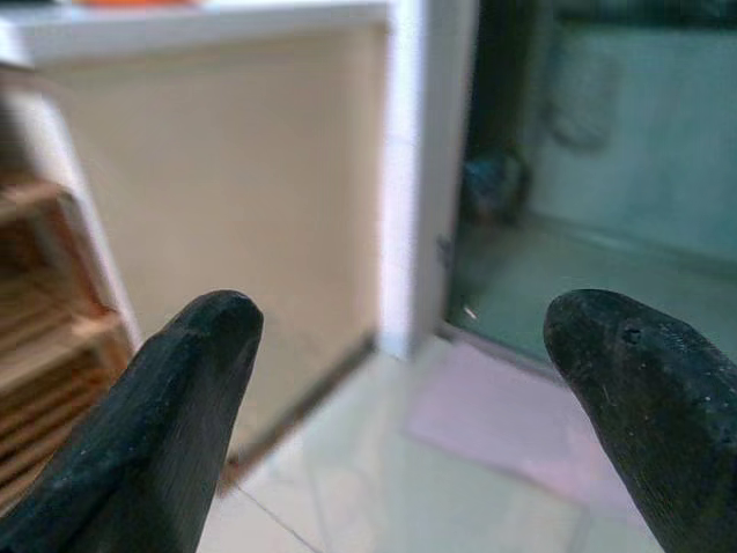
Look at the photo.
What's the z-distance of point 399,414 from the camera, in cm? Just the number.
106.1
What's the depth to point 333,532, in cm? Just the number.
84.5
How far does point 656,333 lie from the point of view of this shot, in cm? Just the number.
6.9
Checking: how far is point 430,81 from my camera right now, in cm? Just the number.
88.0
